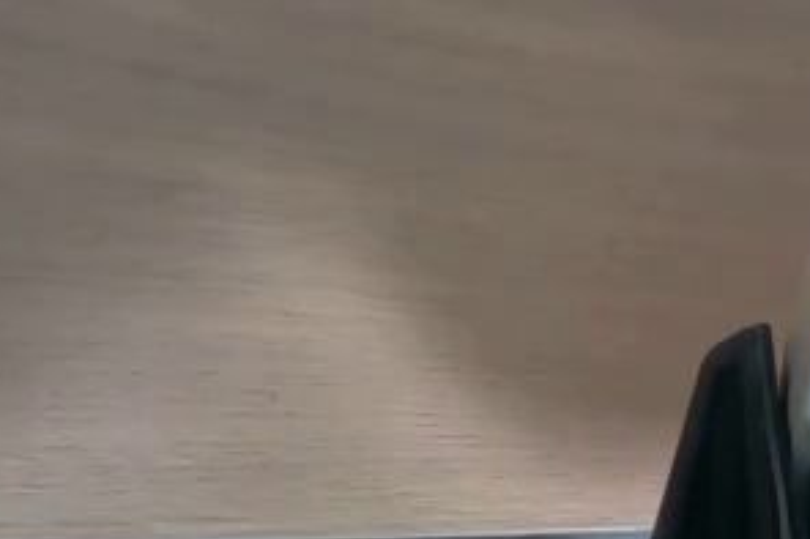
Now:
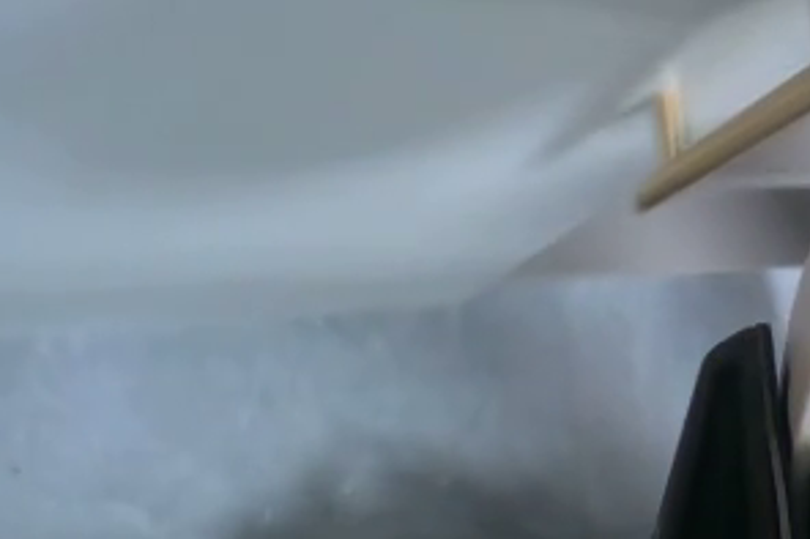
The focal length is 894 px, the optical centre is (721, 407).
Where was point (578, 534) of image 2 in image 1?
out of view
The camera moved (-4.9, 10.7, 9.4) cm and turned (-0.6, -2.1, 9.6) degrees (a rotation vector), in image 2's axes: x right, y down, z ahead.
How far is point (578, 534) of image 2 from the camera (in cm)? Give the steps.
In image 1: out of view, so can't triangulate
Depth by eye ≈ 86.2 cm
